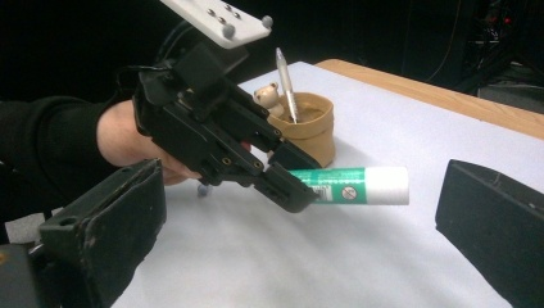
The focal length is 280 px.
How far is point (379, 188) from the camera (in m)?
0.175
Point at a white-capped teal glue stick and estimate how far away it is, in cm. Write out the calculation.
Location: (372, 185)
Opposite edges: (308, 186), (408, 186)
Apparent span = 408 - 308 = 100 px
Actual span: about 6.2 cm
Depth = focal length * actual span / apparent span = 280 * 6.2 / 100 = 17.4 cm
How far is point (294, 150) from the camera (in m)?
0.212
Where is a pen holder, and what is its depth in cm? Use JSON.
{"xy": [308, 134], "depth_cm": 28.6}
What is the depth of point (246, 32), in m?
0.158
